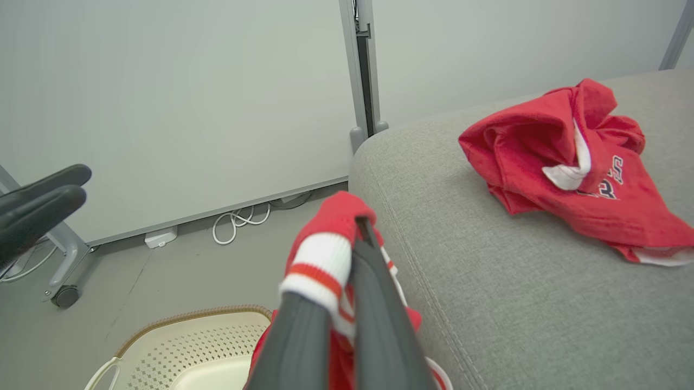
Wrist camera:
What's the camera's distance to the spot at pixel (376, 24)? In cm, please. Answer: Approximately 64.5 centimetres
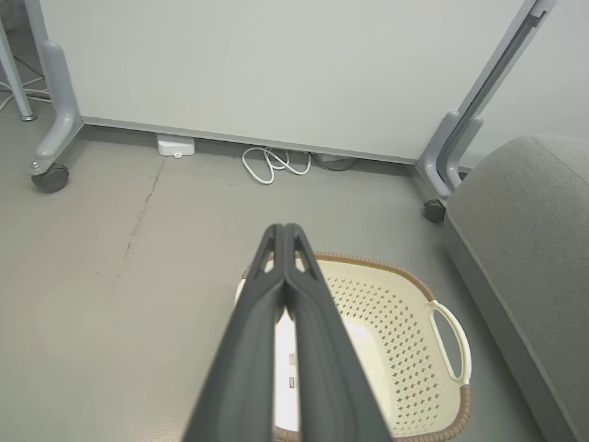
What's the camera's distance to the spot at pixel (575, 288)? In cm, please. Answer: Approximately 40.2 centimetres
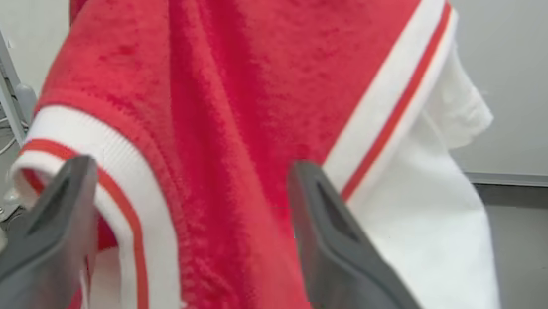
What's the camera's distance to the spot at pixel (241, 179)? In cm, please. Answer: Approximately 12.4 centimetres
